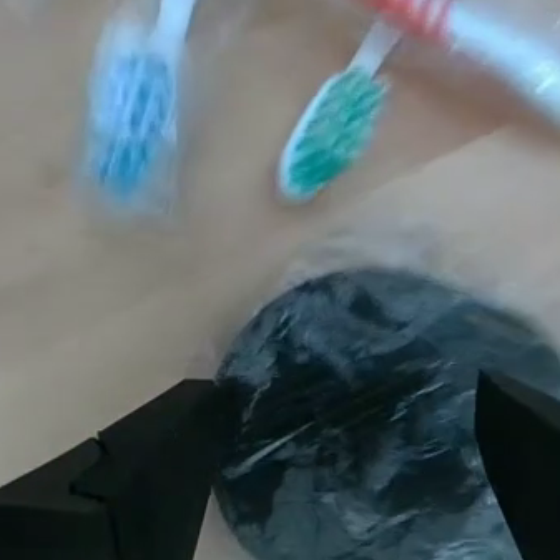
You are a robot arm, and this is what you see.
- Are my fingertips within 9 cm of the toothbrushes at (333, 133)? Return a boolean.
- True
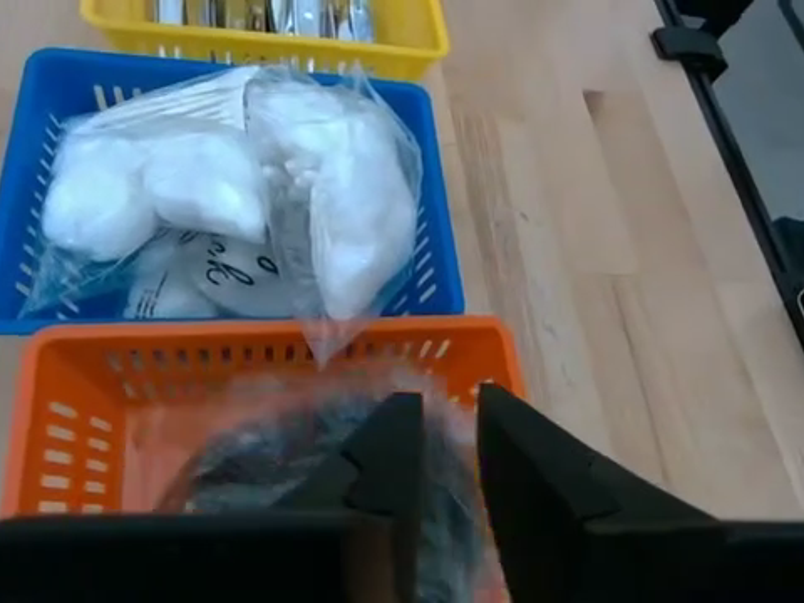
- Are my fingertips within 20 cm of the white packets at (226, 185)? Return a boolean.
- True
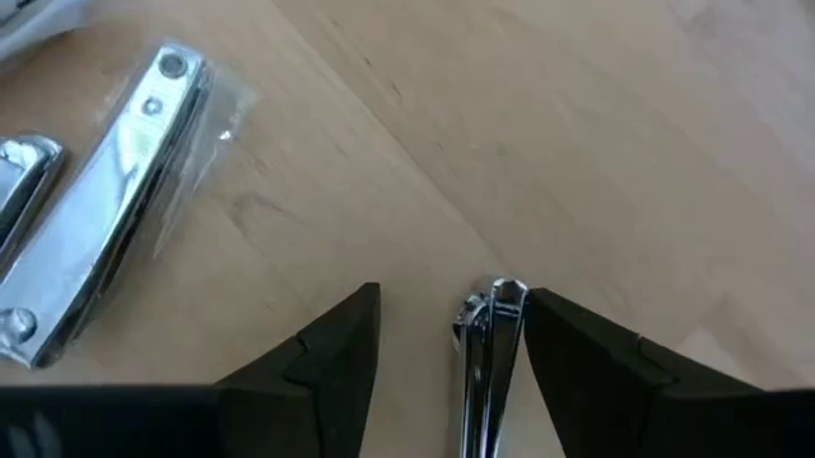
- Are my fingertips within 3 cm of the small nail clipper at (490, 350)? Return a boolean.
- True
